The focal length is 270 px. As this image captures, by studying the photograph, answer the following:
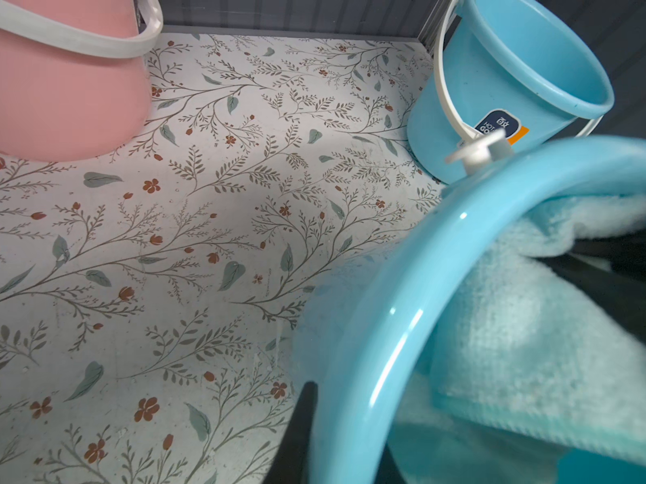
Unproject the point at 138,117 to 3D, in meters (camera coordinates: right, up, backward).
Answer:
(-0.193, 0.122, -0.290)

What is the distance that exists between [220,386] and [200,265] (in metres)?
0.11

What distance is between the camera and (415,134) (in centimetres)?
42.0

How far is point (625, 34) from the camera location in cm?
40.1

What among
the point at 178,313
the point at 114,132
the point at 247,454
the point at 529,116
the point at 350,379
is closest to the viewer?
the point at 350,379

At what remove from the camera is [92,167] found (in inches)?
11.20

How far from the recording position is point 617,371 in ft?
0.20

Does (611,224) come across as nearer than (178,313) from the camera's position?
Yes

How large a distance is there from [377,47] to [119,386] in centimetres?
64.1

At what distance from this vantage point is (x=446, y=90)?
0.33 meters

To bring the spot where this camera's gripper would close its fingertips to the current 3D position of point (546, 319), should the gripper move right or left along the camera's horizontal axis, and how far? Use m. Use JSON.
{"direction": "right", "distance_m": 0.055}

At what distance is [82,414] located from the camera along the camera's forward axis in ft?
0.68

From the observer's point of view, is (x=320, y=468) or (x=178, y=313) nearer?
(x=320, y=468)

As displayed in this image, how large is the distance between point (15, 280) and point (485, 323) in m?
0.34

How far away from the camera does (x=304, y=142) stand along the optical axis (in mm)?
386

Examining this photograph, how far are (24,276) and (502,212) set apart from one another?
1.106 ft

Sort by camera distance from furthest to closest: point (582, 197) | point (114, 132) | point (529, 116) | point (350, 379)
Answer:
1. point (529, 116)
2. point (114, 132)
3. point (582, 197)
4. point (350, 379)

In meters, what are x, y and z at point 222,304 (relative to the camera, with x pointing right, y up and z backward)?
(-0.097, -0.057, -0.267)

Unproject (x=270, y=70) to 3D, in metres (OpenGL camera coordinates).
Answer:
(-0.081, 0.249, -0.424)

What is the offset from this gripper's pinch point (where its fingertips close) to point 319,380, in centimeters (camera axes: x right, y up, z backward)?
(-0.5, -3.0, -7.4)

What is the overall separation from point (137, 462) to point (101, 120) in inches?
10.65

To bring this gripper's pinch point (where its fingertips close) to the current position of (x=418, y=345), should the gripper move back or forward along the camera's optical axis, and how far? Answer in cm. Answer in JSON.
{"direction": "back", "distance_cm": 3.9}

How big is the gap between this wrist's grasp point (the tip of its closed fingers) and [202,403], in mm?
187

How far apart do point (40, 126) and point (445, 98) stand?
15.91 inches

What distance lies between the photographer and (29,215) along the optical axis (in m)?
0.25

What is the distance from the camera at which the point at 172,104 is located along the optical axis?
13.59 inches
